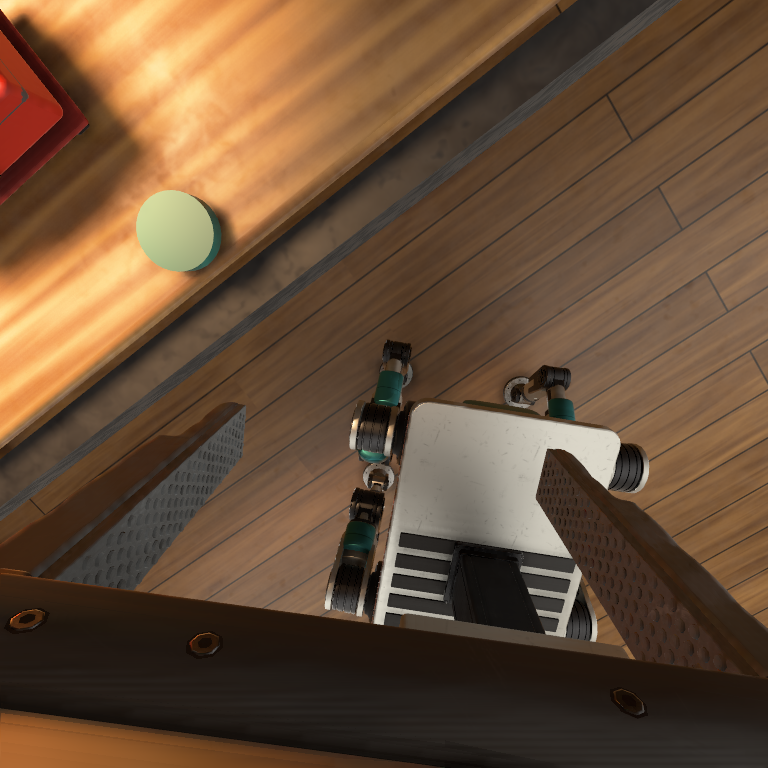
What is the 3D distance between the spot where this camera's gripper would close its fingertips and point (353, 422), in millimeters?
659

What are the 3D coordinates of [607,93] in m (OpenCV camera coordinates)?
(0.586, -0.762, 1.251)

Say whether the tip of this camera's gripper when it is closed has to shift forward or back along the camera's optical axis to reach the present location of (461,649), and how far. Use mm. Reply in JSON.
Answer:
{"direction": "back", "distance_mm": 136}

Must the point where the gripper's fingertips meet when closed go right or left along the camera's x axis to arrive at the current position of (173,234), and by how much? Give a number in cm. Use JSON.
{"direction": "left", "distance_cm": 27.4}

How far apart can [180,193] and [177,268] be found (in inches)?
3.65

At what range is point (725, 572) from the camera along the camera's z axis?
5.190 ft

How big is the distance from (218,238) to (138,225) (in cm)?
9.8

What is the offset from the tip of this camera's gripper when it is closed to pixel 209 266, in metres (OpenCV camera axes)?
(-0.242, -0.189, 0.443)

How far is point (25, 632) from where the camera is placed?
0.062 m

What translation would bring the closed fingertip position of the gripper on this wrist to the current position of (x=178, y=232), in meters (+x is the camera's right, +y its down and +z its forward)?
(-0.268, -0.224, 0.405)

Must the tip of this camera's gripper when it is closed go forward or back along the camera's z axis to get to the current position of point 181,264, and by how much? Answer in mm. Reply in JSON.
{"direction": "forward", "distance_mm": 415}

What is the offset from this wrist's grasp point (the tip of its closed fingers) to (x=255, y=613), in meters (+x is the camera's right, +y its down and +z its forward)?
(-0.023, 0.005, -0.135)

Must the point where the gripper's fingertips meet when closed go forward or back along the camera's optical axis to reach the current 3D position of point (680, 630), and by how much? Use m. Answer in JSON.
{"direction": "back", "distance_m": 0.099}

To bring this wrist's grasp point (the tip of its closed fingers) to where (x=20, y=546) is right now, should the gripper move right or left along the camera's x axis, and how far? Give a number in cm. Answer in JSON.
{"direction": "left", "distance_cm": 7.6}

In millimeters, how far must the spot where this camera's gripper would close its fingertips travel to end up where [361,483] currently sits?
1364

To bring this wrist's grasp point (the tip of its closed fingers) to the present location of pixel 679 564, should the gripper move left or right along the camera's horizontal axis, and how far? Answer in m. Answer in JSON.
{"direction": "right", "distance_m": 0.073}

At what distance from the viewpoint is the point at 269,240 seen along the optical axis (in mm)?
1362

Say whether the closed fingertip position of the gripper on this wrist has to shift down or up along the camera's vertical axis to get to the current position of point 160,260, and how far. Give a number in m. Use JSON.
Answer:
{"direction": "up", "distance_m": 0.190}

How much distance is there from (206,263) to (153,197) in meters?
0.098

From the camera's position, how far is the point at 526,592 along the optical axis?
0.749m
